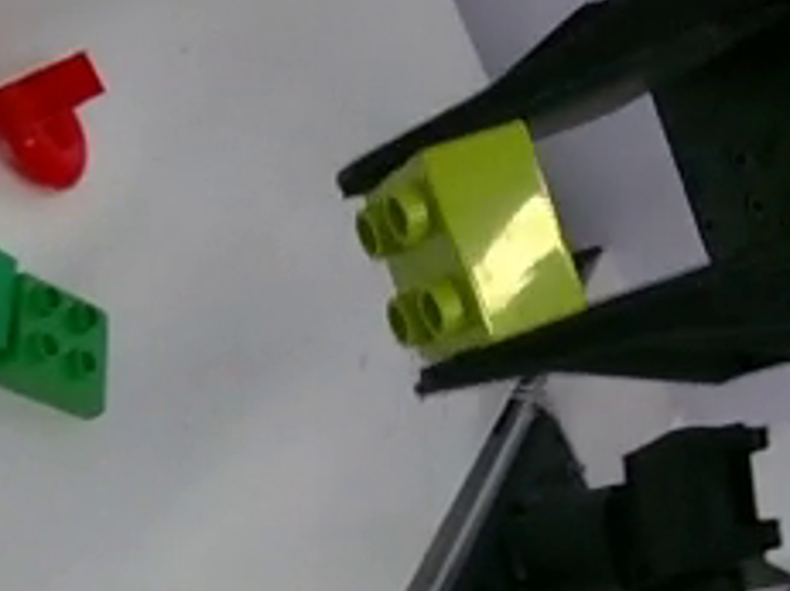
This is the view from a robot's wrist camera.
* **the dark green lego at (29, 333) vs the lime-yellow lego at (459, 230) closest:** The lime-yellow lego
